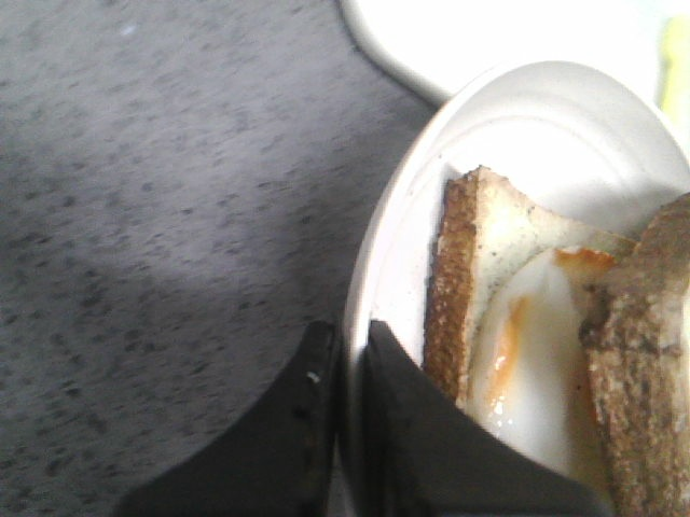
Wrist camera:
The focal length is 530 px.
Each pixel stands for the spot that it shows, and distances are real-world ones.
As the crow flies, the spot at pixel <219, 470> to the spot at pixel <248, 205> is 0.12 meters.
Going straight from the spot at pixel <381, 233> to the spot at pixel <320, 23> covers 0.12 meters.
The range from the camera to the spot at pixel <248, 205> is 0.17 meters.
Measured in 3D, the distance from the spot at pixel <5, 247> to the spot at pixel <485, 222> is 0.13 meters.
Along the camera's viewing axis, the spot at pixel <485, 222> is 0.16 meters out.
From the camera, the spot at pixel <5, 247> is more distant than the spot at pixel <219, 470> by 0.07 meters.
